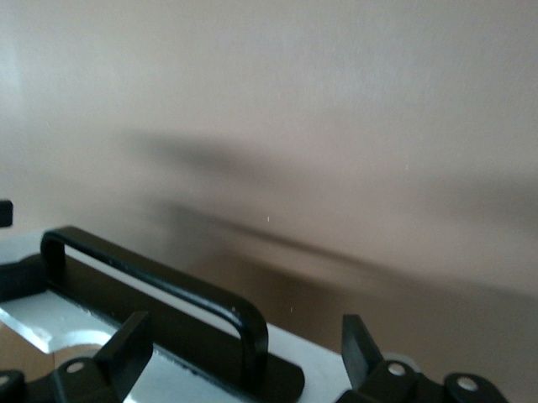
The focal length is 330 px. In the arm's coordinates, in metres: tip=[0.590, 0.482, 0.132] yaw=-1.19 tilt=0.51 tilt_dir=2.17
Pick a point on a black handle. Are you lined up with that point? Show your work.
Black handle: pixel (208, 297)
Going straight down, the gripper lands at: (249, 321)
Gap right in the picture ≈ -0.017 m
Gap up in the picture ≈ 0.013 m
Picture right, in the arm's axes = (cos(yaw), sin(yaw)) = (cos(-1.19), sin(-1.19)) = (0.372, -0.928)
Picture up, in the arm's axes = (-sin(yaw), cos(yaw)) = (0.928, 0.372)
Move = gap right × picture right + gap up × picture up = -0.017 × (0.372, -0.928) + 0.013 × (0.928, 0.372) = (0.006, 0.021) m
Goal = tip + move = (0.590, 0.482) + (0.006, 0.021) = (0.596, 0.503) m
Distance to move = √(0.006² + 0.021²) = 0.022 m
Lined up (within 0.02 m)? 0.022 ≥ 0.02, so no
